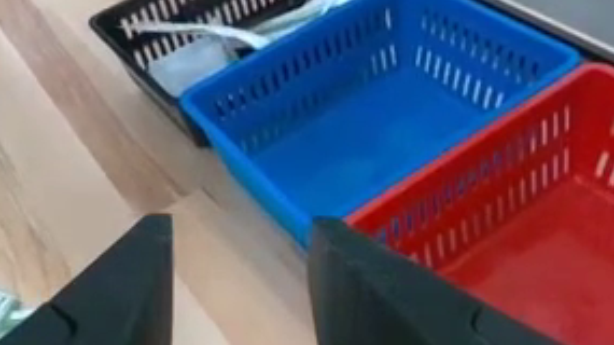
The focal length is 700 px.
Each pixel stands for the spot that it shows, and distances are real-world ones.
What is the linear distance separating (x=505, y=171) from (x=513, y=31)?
2.94 inches

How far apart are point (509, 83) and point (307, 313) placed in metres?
0.155

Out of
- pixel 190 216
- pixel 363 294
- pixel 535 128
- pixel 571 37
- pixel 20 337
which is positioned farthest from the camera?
pixel 571 37

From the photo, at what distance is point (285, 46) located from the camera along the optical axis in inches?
14.39

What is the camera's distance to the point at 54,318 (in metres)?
0.069

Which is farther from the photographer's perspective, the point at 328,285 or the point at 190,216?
the point at 190,216

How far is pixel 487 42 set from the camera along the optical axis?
370 millimetres

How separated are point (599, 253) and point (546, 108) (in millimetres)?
66

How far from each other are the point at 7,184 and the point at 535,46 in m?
0.295

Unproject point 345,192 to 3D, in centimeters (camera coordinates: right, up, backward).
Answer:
(1.8, -1.0, -36.4)

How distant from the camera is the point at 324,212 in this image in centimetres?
35.7

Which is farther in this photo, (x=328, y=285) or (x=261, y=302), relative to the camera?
(x=261, y=302)

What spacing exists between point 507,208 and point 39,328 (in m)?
0.293

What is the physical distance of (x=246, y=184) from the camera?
1.156 ft

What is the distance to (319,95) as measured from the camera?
39.4 centimetres

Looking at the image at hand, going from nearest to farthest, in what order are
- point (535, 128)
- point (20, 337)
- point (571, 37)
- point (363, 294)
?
point (20, 337) → point (363, 294) → point (535, 128) → point (571, 37)

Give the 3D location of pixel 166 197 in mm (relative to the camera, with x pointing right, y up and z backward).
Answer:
(-77, -14, -376)

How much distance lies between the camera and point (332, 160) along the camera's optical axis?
1.245 feet

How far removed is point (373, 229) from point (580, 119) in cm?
11.6

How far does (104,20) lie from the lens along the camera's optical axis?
41.1 centimetres

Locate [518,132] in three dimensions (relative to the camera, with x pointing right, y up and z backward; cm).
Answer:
(8.7, 1.8, -31.7)

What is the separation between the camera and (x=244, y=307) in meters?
0.326

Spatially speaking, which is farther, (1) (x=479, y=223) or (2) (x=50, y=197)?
(2) (x=50, y=197)
